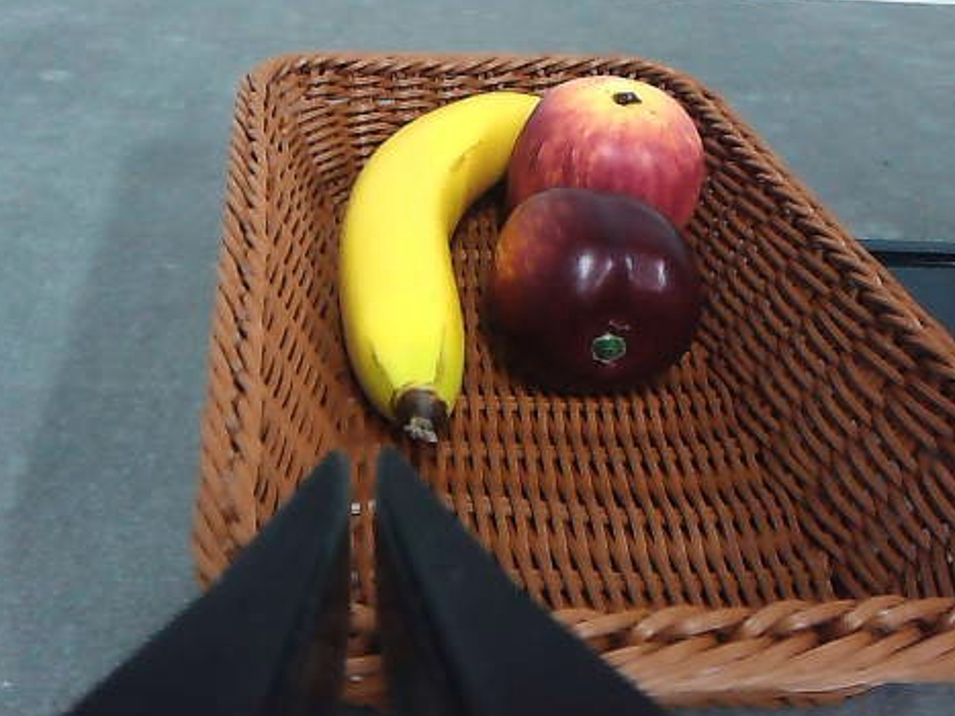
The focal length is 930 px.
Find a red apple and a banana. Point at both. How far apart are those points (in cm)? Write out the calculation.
Red apple: at (608, 140), depth ≈ 31.8 cm
Banana: at (410, 246), depth ≈ 29.5 cm
Offset across the image ≈ 7.8 cm
Depth offset = 31.8 - 29.5 = 2.3 cm
Straight-line distance = √(offset across the image² + depth offset²) = √(7.8² + 2.3²) = 8.1 cm
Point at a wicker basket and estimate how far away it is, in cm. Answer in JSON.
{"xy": [839, 438], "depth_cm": 25.8}
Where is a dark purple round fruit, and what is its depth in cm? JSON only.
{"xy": [594, 289], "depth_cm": 27.0}
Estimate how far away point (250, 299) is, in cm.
24.8
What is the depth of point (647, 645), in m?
0.168
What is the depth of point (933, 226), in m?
0.423
